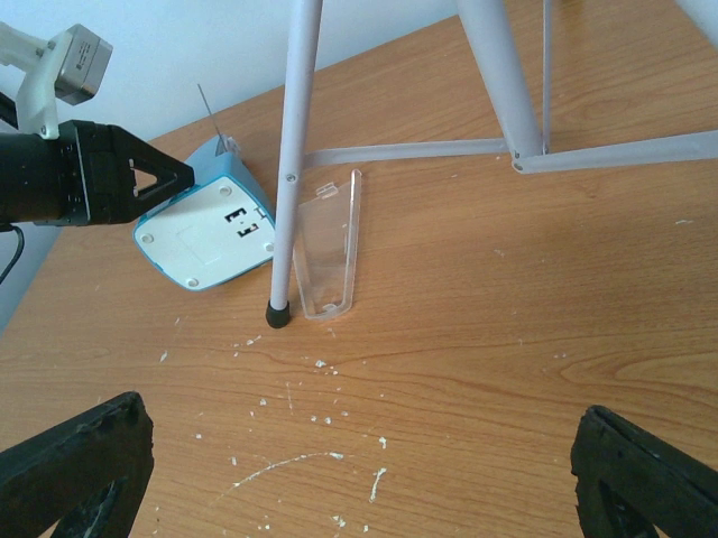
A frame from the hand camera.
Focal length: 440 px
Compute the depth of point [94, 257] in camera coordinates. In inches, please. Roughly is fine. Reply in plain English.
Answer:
Point [94, 257] lies at roughly 25in from the camera.
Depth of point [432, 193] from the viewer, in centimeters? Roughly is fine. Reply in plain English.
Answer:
Point [432, 193] lies at roughly 35cm from the camera.
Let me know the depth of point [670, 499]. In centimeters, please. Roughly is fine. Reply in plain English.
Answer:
From where the picture was taken, point [670, 499] is about 7cm away.
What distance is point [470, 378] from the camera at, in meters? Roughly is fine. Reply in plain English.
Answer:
The range from the camera to point [470, 378] is 0.27m.
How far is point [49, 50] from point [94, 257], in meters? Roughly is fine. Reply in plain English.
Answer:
The real-world distance between point [49, 50] and point [94, 257] is approximately 0.41m.
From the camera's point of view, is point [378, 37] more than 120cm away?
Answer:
no
